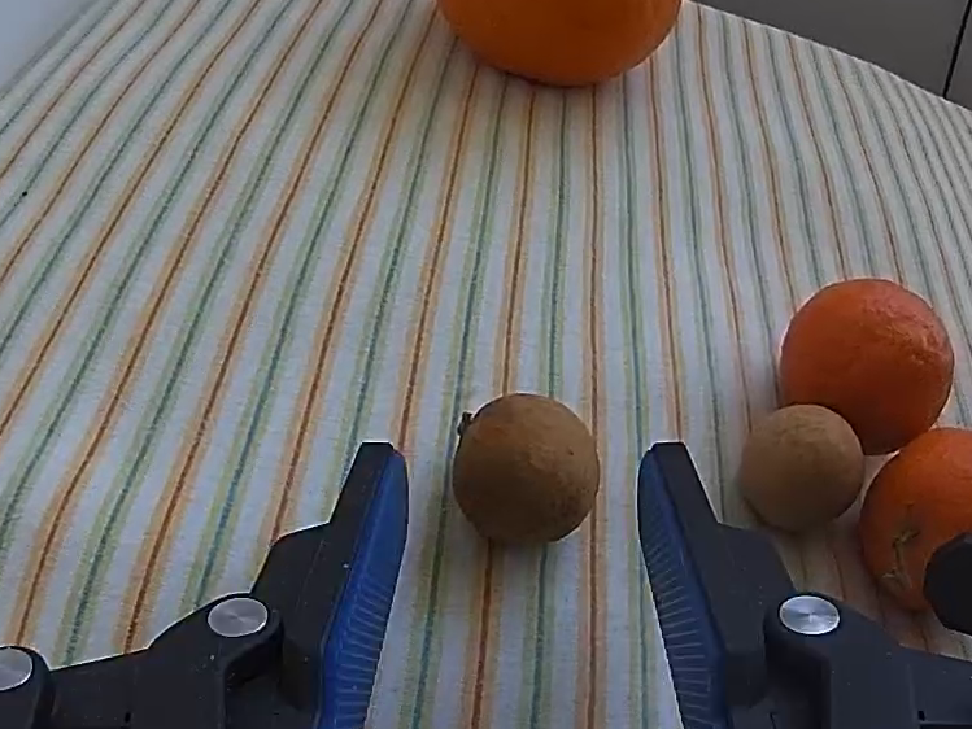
the small brown fruit at (528, 470) measured width - 0.9 in.
Euclidean distance the striped cloth at (149, 241) to the small brown fruit at (528, 470) - 3.7 in.
the small brown fruit at (528, 470) z distance from camera - 4.7 in.
the striped cloth at (149, 241) camera range - 6.1 in.
